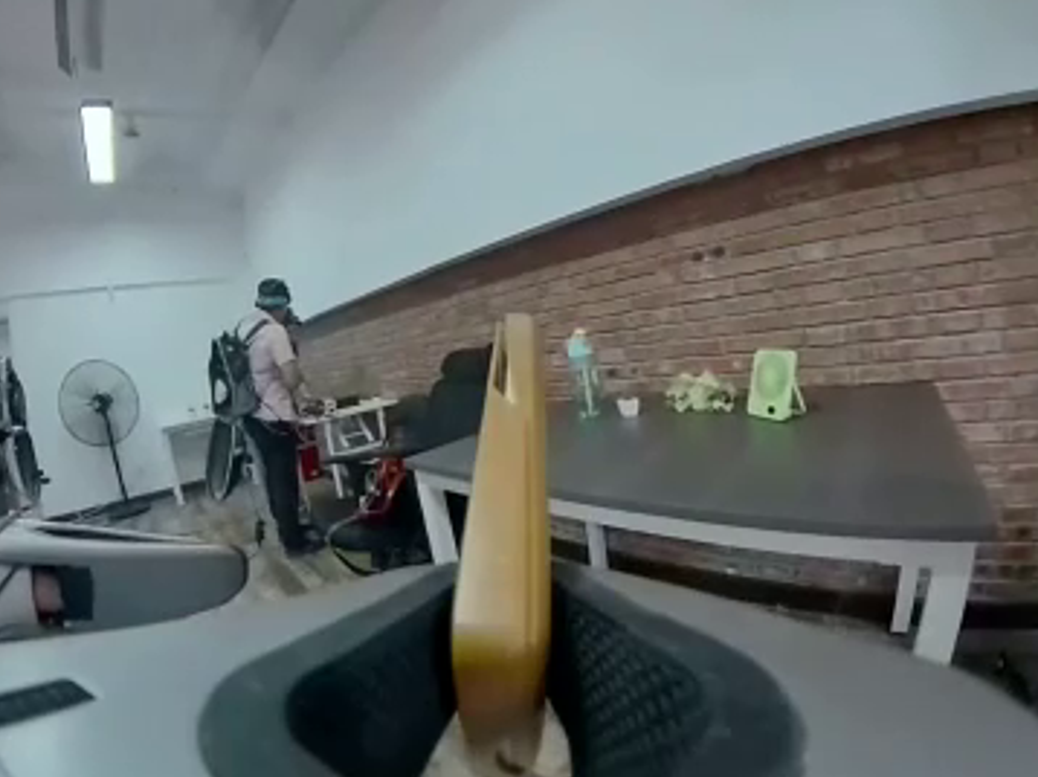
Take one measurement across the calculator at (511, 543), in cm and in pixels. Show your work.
Actual size ~ 1.9 cm
Endpoints: (462, 543), (549, 543)
Size in the image = 549 - 462 = 87 px
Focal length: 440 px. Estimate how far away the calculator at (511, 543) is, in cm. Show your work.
Distance from the camera = focal length * actual size / size in the image = 440 * 1.9 / 87 = 9.6 cm
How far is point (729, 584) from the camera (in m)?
1.424
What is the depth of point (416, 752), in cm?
7.2
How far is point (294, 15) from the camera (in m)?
2.092
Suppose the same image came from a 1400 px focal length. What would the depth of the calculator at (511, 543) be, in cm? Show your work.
Distance from the camera = focal length * actual size / size in the image = 1400 * 1.9 / 87 = 30.6 cm
